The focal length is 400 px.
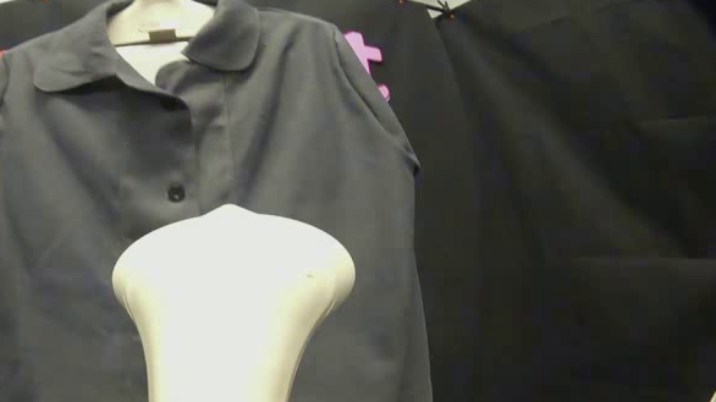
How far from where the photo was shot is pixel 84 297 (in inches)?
10.02

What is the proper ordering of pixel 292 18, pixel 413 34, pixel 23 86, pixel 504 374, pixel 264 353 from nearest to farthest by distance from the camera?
pixel 264 353 < pixel 23 86 < pixel 292 18 < pixel 504 374 < pixel 413 34

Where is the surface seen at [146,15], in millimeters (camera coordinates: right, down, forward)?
(-203, -252, 359)

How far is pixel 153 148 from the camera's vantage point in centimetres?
30.4

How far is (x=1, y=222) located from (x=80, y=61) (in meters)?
0.19

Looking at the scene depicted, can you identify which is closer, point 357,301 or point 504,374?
point 357,301

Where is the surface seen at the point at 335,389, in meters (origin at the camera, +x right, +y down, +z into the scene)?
(-0.010, 0.181, 0.309)

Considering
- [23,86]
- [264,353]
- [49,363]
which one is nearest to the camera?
[264,353]

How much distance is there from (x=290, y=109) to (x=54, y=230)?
9.64 inches

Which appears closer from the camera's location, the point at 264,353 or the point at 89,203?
the point at 264,353

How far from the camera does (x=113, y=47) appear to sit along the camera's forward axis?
31.2cm

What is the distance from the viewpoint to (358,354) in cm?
31.8

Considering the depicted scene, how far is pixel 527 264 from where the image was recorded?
1093 mm

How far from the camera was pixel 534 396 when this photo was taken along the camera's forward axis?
1020 mm

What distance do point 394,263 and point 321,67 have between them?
22.7cm

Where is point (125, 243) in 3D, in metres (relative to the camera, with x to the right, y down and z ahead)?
(-0.185, 0.036, 0.281)

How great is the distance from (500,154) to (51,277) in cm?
118.7

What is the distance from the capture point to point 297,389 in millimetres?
303

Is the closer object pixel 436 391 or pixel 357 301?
pixel 357 301

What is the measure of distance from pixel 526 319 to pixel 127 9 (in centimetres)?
120.5

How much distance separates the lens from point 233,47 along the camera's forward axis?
0.35m

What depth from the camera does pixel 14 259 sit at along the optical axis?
235 mm

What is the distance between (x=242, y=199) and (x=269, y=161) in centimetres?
4.7
